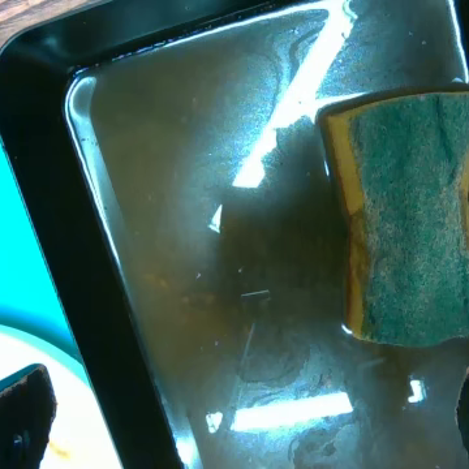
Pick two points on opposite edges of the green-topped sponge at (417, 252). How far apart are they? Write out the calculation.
Physical size ≈ 9.3 cm
Opposite edges: (399, 98), (428, 344)
Size in the image = sqrt((428 - 399)^2 + (344 - 98)^2) = 248 px
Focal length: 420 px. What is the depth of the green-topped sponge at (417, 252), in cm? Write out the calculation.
Depth = focal length * physical size / size in the image = 420 * 9.3 / 248 = 15.8 cm
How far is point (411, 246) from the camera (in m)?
0.16
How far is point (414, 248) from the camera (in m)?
0.16
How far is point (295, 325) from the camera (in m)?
0.20
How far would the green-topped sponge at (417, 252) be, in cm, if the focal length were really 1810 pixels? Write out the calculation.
Depth = focal length * physical size / size in the image = 1810 * 9.3 / 248 = 67.9 cm
